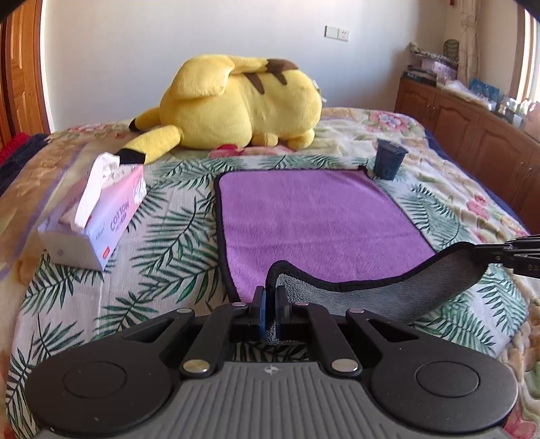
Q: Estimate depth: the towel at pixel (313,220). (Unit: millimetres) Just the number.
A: 323
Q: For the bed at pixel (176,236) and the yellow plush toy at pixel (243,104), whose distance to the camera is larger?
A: yellow plush toy
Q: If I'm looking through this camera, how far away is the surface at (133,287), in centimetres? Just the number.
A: 21.9
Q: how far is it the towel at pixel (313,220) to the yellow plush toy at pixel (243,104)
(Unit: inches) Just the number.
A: 13.2
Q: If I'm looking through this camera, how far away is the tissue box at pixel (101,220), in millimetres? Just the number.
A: 218
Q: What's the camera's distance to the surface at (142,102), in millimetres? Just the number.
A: 1229
